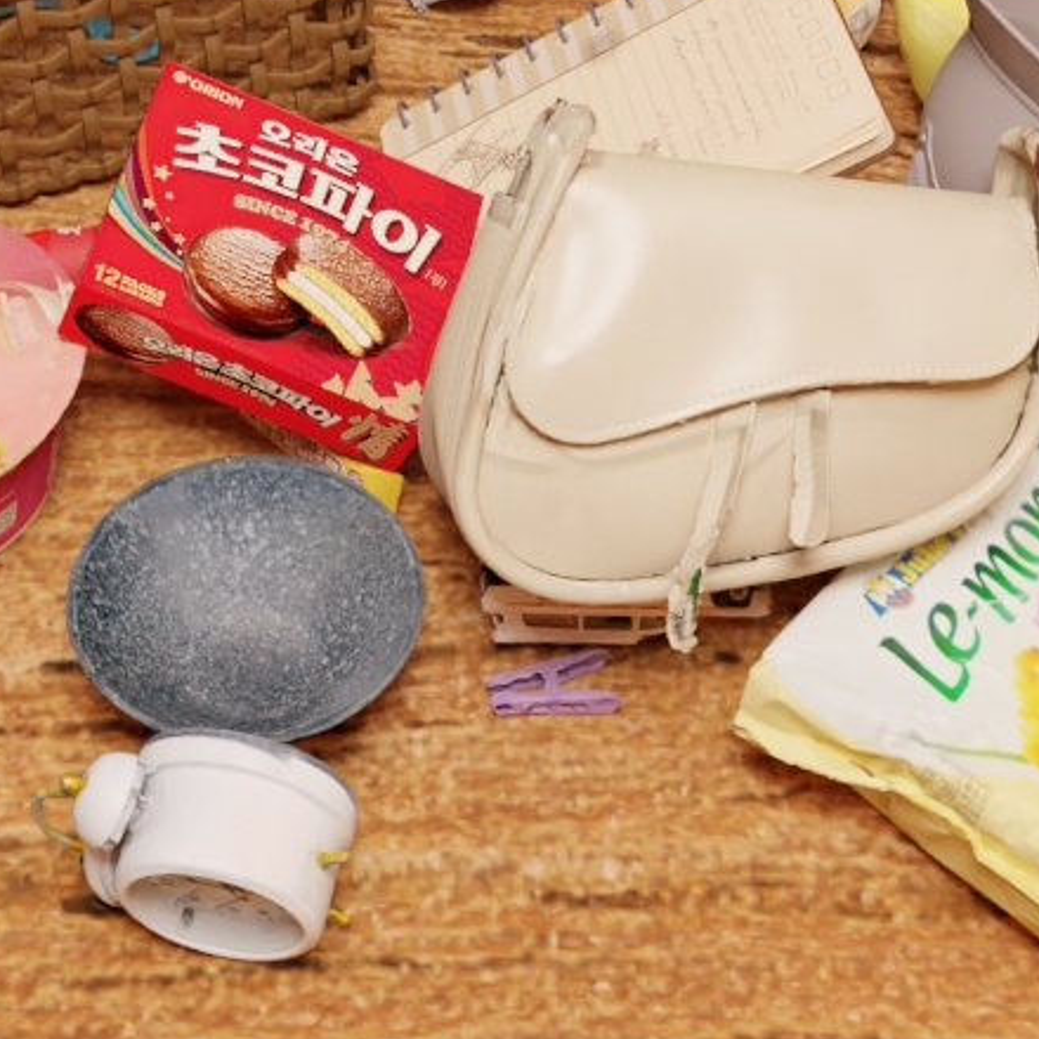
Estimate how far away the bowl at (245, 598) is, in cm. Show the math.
Opposite edges: (65, 598), (424, 598)
Actual span ≈ 13.9 cm
Span in the image = 424 - 65 = 359 px
Focal length ≈ 2170 px
Depth = focal length × actual span / span in the image = 2170 × 13.9 / 359 = 84.0 cm
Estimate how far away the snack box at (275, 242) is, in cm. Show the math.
Opposite edges: (112, 196), (440, 336)
Actual span ≈ 15.2 cm
Span in the image = √((440 - 112)² + (336 - 196)²) = 357 px
Depth = focal length × actual span / span in the image = 2170 × 15.2 / 357 = 92.4 cm
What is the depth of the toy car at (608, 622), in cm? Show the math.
Opposite edges: (480, 600), (768, 617)
Actual span ≈ 11.4 cm
Span in the image = √((768 - 480)² + (617 - 600)²) = 289 px
Depth = focal length × actual span / span in the image = 2170 × 11.4 / 289 = 85.6 cm
